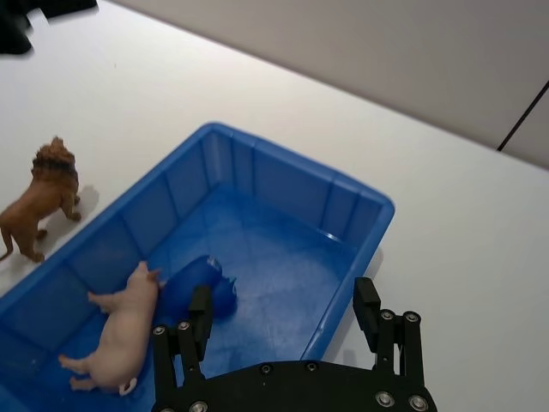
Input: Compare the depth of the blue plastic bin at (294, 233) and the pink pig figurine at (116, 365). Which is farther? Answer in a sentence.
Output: My answer is the blue plastic bin.
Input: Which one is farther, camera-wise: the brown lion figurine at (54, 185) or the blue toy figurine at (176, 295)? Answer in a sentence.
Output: I'd go with the brown lion figurine.
